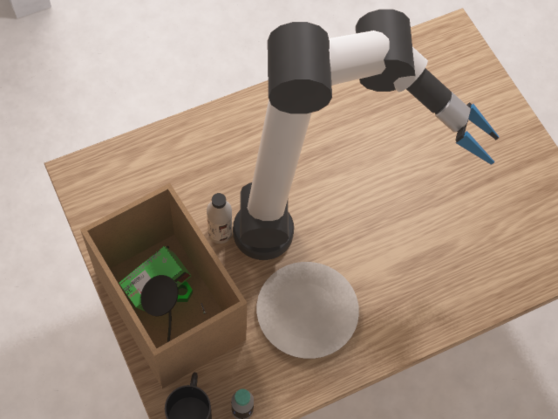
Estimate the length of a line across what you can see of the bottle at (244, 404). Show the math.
Physical size ≈ 4.3 cm
Endpoints: (231, 404), (253, 404)
Apparent size = 253 - 231 = 22 px
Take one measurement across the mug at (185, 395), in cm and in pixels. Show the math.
Physical size ≈ 7.4 cm
Endpoints: (169, 395), (207, 395)
Apparent size = 207 - 169 = 38 px
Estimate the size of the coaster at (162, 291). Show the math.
Physical size ≈ 8.4 cm
Endpoints: (144, 310), (173, 281)
Apparent size = √((173 - 144)² + (310 - 281)²) = 41 px
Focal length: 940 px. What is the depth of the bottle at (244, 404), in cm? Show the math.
Distance from the camera = focal length × physical size / apparent size = 940 × 4.3 / 22 = 183.7 cm
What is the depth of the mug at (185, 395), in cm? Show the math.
Distance from the camera = focal length × physical size / apparent size = 940 × 7.4 / 38 = 183.1 cm
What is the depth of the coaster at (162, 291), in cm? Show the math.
Distance from the camera = focal length × physical size / apparent size = 940 × 8.4 / 41 = 192.6 cm
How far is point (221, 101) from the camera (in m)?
2.245
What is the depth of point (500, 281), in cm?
206.8
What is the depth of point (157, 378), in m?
1.921
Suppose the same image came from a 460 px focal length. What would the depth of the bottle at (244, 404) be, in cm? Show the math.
Distance from the camera = focal length × physical size / apparent size = 460 × 4.3 / 22 = 89.9 cm
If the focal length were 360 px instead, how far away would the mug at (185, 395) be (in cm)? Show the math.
Distance from the camera = focal length × physical size / apparent size = 360 × 7.4 / 38 = 70.1 cm
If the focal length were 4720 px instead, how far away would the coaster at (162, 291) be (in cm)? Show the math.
Distance from the camera = focal length × physical size / apparent size = 4720 × 8.4 / 41 = 967.0 cm
